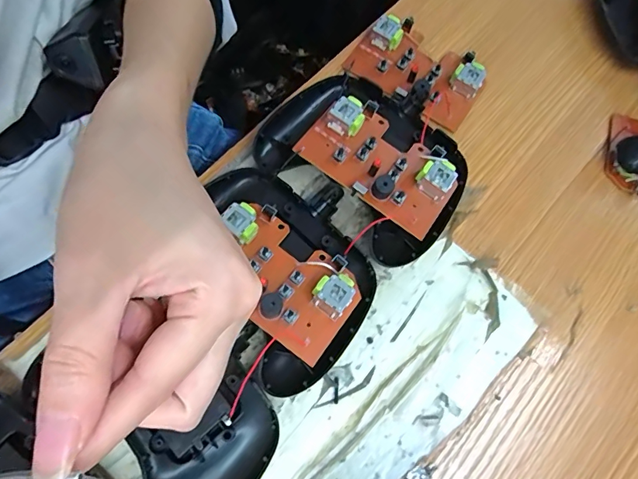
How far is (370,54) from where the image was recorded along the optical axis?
315mm

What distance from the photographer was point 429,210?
0.261m

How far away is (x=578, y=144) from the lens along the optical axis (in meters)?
0.306

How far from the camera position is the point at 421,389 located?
251 mm

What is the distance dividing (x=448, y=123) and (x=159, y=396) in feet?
0.813

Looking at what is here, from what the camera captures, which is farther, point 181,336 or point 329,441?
point 329,441

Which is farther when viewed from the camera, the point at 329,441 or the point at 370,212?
the point at 370,212

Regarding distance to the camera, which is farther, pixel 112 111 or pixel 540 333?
pixel 540 333

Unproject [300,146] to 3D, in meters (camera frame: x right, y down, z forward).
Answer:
(-0.011, -0.054, 0.259)

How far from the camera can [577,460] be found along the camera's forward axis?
247 millimetres

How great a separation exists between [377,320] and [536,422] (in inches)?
4.10

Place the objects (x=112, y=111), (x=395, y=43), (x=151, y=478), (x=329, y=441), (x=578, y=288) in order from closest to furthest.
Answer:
(x=112, y=111)
(x=151, y=478)
(x=329, y=441)
(x=578, y=288)
(x=395, y=43)

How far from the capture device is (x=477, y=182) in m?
0.292

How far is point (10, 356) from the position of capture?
0.246m

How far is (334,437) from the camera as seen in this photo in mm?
241

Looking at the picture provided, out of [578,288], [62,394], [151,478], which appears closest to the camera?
[62,394]

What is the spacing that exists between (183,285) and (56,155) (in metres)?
0.209

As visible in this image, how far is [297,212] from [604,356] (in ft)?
0.657

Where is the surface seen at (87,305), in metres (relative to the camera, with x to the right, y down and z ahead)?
(-0.068, 0.019, 0.130)

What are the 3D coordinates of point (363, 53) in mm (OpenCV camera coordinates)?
(31, -133, 316)

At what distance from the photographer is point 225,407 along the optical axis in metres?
0.229

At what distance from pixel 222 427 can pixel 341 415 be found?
64 millimetres
